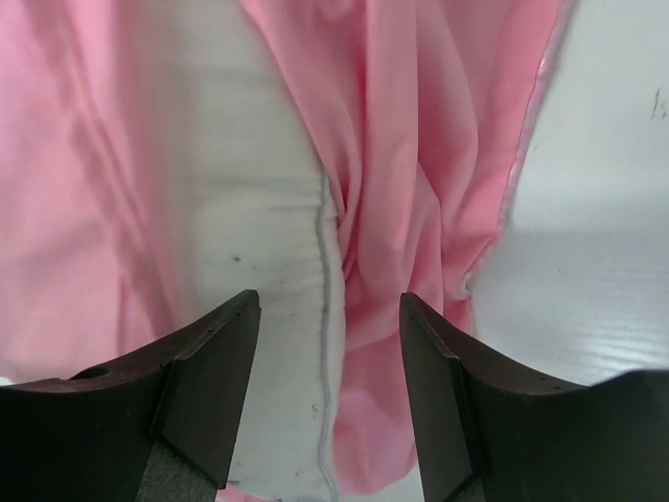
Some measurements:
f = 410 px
Fingertips to the white pillow seen at (254,220): how far? Use millimetres.
40 mm
